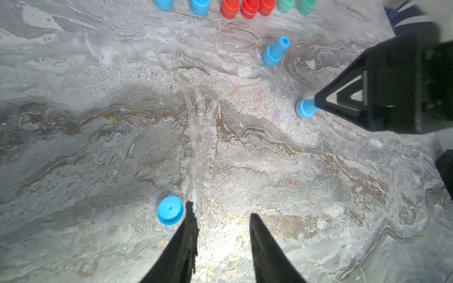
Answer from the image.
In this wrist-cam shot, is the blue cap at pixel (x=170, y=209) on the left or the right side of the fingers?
left

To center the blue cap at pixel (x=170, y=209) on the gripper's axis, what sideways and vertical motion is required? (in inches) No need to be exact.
left 2 in and down 2 in

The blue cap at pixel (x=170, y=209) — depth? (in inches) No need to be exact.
6 in

